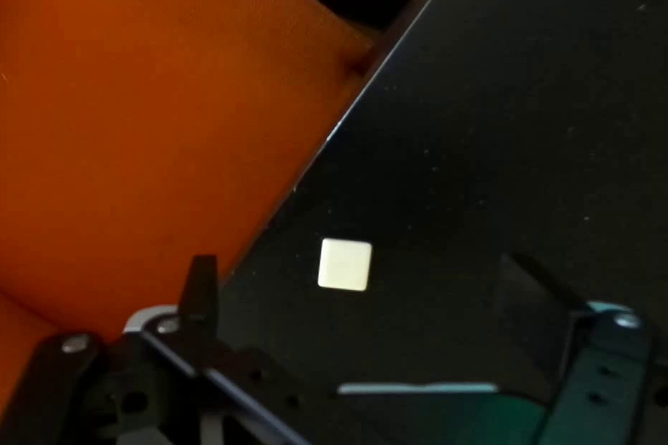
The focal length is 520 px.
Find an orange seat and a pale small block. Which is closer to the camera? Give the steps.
Orange seat: at (76, 100), depth ≈ 63.9 cm
Pale small block: at (345, 257), depth ≈ 21.0 cm
Compare the depths: 21.0 < 63.9
Answer: pale small block
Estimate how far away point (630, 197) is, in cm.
19.7
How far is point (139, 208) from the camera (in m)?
0.66
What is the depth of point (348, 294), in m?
0.21
